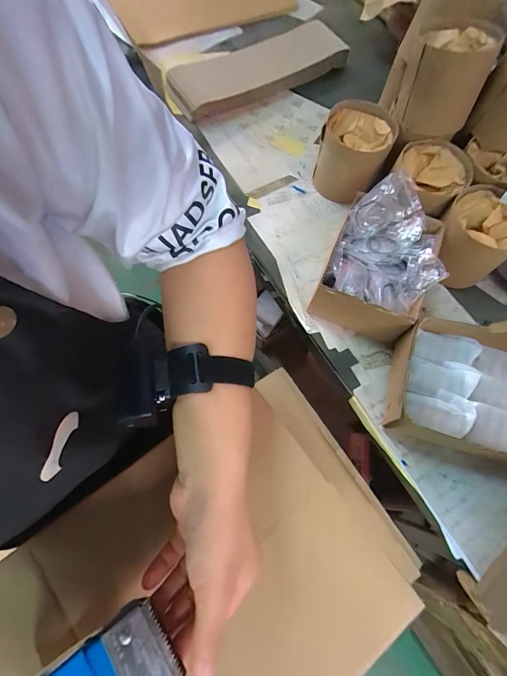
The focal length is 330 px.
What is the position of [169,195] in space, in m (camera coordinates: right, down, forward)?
(-0.055, -0.093, 0.219)

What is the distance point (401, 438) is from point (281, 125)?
0.652m

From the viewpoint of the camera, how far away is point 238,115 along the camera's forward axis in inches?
27.44

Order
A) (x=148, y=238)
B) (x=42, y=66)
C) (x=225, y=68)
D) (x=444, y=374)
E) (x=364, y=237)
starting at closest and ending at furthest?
(x=42, y=66) < (x=148, y=238) < (x=444, y=374) < (x=364, y=237) < (x=225, y=68)

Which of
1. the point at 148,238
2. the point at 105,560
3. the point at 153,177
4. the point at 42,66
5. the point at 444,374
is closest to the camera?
the point at 42,66

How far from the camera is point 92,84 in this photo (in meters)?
0.159

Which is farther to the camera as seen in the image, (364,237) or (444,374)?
(364,237)

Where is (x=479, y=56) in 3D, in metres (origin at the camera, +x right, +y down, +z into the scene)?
(0.338, -0.421, 0.501)

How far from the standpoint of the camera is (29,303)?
0.154 meters

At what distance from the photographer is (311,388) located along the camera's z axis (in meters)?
0.964

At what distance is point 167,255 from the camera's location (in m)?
0.258

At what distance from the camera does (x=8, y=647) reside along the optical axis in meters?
0.296

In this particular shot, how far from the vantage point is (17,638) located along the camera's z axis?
0.299m

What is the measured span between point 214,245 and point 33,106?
0.131 meters

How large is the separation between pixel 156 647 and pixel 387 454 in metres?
0.372

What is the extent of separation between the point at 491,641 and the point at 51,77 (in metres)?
0.798

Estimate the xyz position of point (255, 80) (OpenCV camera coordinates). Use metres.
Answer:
(0.004, -0.567, 0.736)

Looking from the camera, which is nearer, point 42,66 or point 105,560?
point 42,66

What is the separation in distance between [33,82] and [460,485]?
0.594m

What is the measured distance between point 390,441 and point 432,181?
424 mm

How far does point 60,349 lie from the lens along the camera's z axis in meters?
0.192

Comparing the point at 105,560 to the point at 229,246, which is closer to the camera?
the point at 229,246

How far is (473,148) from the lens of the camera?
0.566 meters
